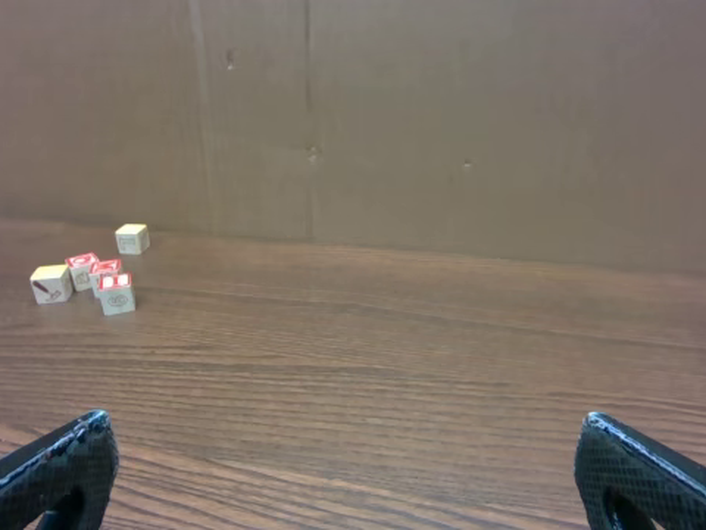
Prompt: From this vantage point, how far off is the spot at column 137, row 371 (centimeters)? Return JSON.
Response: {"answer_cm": 39.9}

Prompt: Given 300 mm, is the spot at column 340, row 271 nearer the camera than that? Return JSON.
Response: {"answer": false}

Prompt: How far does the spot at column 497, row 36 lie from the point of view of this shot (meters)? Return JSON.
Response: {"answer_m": 0.508}

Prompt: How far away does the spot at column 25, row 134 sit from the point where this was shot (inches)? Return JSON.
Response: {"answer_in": 26.6}

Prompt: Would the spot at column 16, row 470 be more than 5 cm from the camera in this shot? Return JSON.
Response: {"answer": true}

